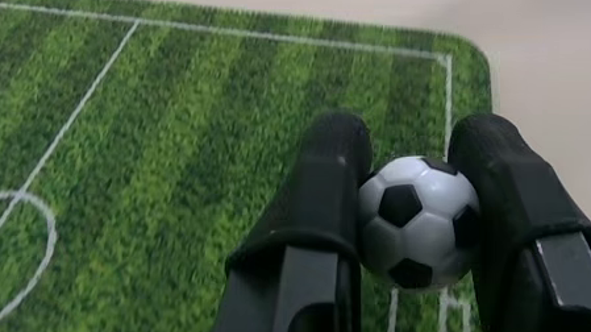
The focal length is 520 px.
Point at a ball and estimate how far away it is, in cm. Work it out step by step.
Position in the image: (419, 206)
Edges: (419, 157), (419, 290)
Apparent span = 290 - 157 = 133 px
True span ≈ 2.1 cm
Distance = focal length * true span / apparent span = 520 * 2.1 / 133 = 8.2 cm
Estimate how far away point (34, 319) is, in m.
0.125
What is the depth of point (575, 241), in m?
0.064
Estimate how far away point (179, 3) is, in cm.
20.1
